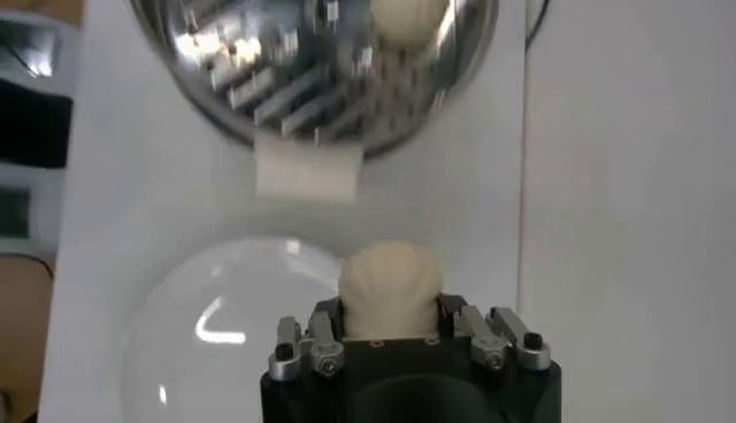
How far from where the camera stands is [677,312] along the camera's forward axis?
0.625 meters

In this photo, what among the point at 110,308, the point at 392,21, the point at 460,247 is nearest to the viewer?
the point at 392,21

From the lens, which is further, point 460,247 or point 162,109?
point 460,247

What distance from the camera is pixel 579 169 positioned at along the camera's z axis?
0.595 meters

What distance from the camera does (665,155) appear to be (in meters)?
0.638

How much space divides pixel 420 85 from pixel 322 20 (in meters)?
0.112

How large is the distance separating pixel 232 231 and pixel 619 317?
0.599 m

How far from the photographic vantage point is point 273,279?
1.538ft

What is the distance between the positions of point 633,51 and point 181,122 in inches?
28.03

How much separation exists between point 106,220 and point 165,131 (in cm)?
12.4

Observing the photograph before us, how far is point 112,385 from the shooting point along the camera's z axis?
42.6 centimetres

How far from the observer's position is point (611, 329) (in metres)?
0.594

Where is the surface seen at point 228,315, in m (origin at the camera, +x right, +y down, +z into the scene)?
(-0.173, 0.117, 0.457)

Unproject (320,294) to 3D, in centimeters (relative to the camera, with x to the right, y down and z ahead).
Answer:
(-6.5, 9.6, 48.1)

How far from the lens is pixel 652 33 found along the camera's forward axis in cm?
64.2

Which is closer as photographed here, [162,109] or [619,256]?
[162,109]

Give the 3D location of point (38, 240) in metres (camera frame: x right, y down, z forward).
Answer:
(-0.747, 0.049, 0.842)

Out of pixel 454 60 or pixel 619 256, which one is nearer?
pixel 454 60

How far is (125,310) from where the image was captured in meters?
0.435

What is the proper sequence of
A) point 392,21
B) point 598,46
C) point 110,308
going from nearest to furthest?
1. point 392,21
2. point 110,308
3. point 598,46

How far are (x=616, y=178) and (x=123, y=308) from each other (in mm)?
730

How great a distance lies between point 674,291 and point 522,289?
289 mm

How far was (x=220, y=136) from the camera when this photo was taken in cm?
47.6
